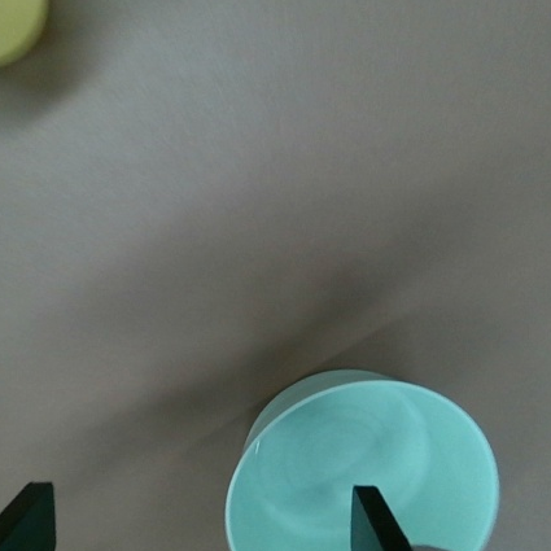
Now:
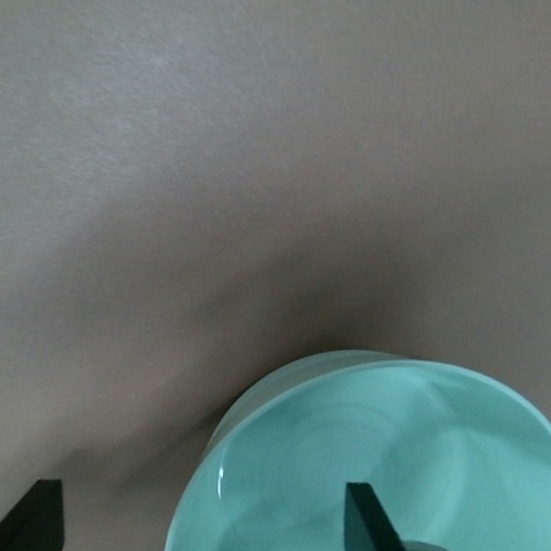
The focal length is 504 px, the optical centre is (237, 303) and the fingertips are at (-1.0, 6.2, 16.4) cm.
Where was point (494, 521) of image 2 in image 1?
[444, 498]
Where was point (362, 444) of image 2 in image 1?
[356, 434]
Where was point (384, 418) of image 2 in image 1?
[373, 417]
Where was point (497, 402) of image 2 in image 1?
[451, 415]
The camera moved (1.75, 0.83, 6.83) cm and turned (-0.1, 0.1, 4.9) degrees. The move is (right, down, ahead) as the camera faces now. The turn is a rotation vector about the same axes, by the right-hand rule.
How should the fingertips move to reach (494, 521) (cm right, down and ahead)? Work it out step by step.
Same point in image 1: (444, 498)
Lens distortion: small
With the camera's turn undone = (444, 498) rotated by (0.1, -0.1, -4.9) degrees = (459, 479)
Shift in y = 479 - 521 = -42 px
Pixels from centre = 479 - 303 = 176 px
Depth = (focal length * move down - pixels from centre * move ahead) / shift = (504 * 0.83 - 176 * 6.83) / (-42) = (418.32 - 1202.08) / (-42) = -783.76 / (-42) = 18.7 cm
Right of the camera = (x - centre x) * depth / focal length = (494 - 237) * 18.7 / 504 = 9.5 cm
Down from the camera = (y - centre y) * depth / focal length = (521 - 303) * 18.7 / 504 = 8.1 cm
Offset = (right, down, depth) - fingertips = (9.5, 8.1, 18.7) - (-1.0, 6.2, 16.4) = (10.5, 1.9, 2.3) cm
Is that point where the fingertips would close? no
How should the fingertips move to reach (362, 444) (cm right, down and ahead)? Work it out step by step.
Same point in image 1: (356, 434)
Lens distortion: small
With the camera's turn undone = (356, 434) rotated by (0.1, -0.1, -4.9) degrees = (366, 422)
Shift in y = 422 - 444 = -22 px
Pixels from centre = 422 - 303 = 119 px
Depth = (focal length * move down - pixels from centre * move ahead) / shift = (504 * 0.83 - 119 * 6.83) / (-22) = (418.32 - 812.77) / (-22) = -394.45 / (-22) = 17.9 cm
Right of the camera = (x - centre x) * depth / focal length = (362 - 237) * 17.9 / 504 = 4.4 cm
Down from the camera = (y - centre y) * depth / focal length = (444 - 303) * 17.9 / 504 = 5.0 cm
Offset = (right, down, depth) - fingertips = (4.4, 5.0, 17.9) - (-1.0, 6.2, 16.4) = (5.4, -1.2, 1.5) cm
Is that point where the fingertips would close? no
